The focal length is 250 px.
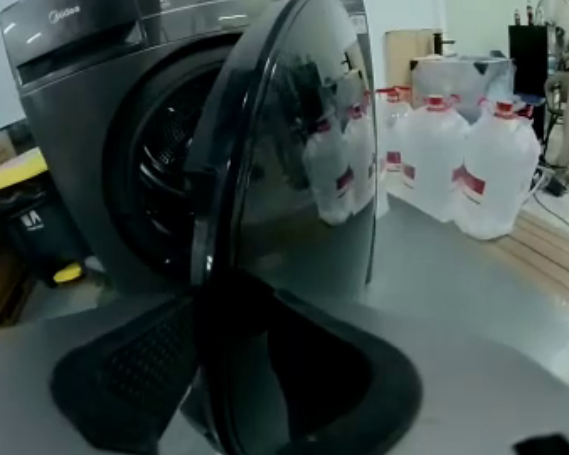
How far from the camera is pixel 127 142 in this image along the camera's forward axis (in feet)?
0.968

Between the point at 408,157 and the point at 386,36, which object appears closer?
the point at 408,157

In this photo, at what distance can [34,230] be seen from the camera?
0.671 meters

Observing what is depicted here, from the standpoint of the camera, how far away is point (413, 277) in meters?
0.775

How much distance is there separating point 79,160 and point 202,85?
0.687ft

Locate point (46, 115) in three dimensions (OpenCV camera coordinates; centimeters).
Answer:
(-31.1, -13.1, 22.2)

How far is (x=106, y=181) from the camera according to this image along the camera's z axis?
31.0 cm

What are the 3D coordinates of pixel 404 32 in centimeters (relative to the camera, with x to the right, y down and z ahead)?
(78.3, -111.0, 120.3)

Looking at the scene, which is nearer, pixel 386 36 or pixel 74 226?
pixel 74 226

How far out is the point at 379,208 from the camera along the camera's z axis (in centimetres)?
98.3

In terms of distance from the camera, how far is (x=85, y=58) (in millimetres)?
207

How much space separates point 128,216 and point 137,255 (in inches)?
2.98

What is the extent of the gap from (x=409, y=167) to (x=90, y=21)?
42.78 inches

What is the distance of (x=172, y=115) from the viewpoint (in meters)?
0.324

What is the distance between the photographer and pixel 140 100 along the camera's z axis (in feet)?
0.885

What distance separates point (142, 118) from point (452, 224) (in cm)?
106.1

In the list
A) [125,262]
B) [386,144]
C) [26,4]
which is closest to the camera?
[26,4]

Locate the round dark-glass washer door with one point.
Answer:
(297,149)
